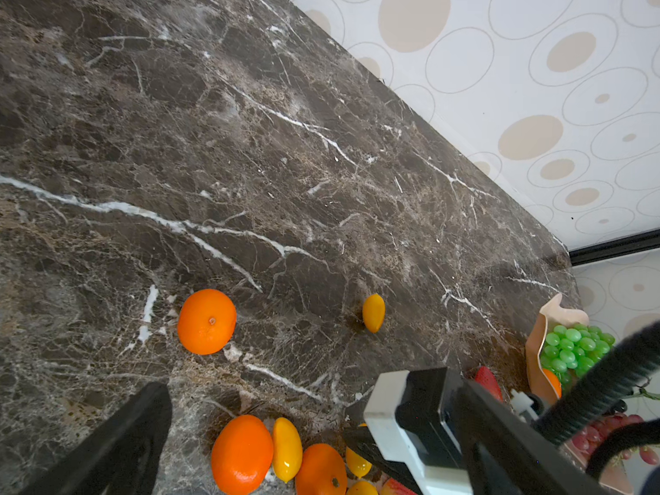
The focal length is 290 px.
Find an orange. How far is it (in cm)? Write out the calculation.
Location: (243, 448)
Edges: (211, 454), (272, 454)
Span in the image = 272 - 211 = 61 px
True span: about 4.2 cm
Distance = focal length * true span / span in the image = 290 * 4.2 / 61 = 20.0 cm
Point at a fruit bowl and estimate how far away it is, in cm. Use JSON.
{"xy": [554, 316], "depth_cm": 50.7}
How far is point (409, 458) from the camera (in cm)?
14.5
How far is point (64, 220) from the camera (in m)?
0.212
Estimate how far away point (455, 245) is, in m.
0.485
